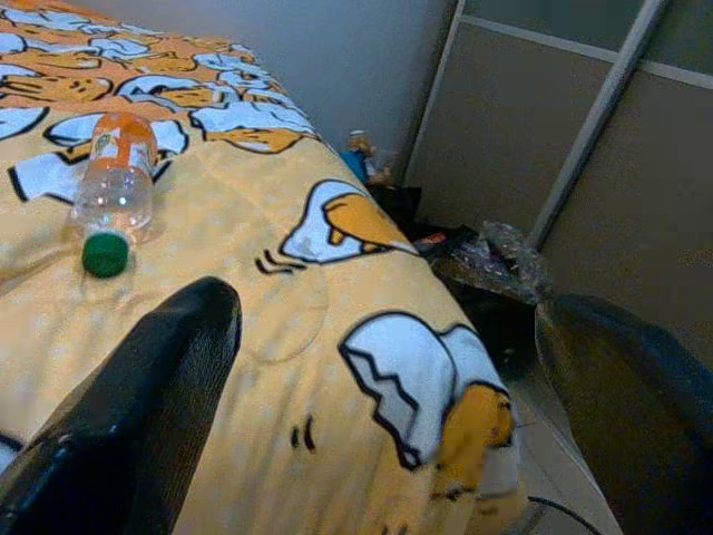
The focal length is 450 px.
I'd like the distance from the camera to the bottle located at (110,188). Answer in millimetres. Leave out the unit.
353

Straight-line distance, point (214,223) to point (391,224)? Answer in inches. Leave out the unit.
7.6

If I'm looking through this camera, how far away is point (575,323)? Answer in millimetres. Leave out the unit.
89

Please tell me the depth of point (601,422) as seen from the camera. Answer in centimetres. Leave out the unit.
8.1

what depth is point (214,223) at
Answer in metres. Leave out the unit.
0.400

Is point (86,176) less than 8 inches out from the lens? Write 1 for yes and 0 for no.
0

